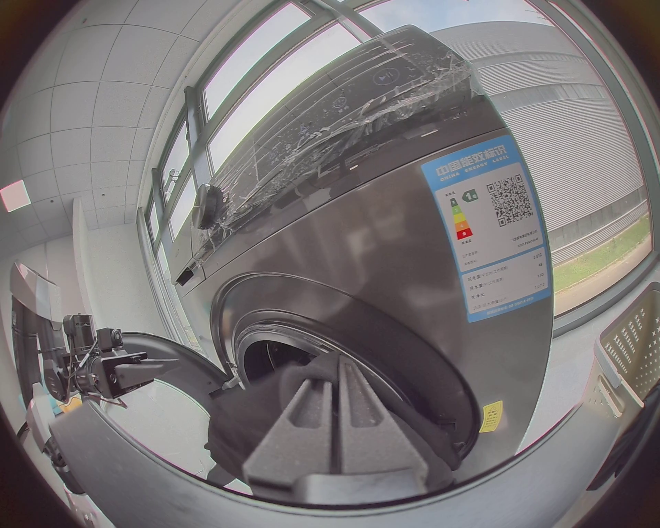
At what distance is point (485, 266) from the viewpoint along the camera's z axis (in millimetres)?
90

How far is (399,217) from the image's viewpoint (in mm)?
109

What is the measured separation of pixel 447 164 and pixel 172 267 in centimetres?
49.2

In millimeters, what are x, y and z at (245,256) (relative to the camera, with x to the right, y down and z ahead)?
(-92, -8, 185)

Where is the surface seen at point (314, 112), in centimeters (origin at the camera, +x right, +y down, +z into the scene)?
(-1.2, -11.8, 11.3)

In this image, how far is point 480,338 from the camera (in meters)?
0.099

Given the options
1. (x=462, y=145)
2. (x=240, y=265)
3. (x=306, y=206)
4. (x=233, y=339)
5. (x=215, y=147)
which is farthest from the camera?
(x=215, y=147)

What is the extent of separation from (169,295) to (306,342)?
3.348 m

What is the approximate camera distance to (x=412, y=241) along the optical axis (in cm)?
10.9

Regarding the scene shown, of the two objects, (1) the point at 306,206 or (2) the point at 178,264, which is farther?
(2) the point at 178,264

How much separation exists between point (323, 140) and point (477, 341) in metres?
0.182

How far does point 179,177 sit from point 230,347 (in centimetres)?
218.8

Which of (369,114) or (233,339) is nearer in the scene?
(369,114)

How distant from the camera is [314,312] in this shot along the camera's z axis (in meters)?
0.172

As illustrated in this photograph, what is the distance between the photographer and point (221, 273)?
219 mm

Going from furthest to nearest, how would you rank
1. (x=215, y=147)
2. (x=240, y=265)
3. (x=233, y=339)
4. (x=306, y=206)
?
(x=215, y=147), (x=233, y=339), (x=240, y=265), (x=306, y=206)

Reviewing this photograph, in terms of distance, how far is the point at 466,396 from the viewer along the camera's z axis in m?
0.112

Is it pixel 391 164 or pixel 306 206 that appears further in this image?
pixel 306 206

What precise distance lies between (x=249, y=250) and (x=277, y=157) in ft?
0.318

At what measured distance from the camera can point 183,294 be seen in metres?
0.334

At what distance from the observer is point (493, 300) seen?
0.091 m

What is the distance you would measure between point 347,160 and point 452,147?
6.9cm

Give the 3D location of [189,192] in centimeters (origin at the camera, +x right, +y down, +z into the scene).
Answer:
(-142.7, -72.6, 145.4)
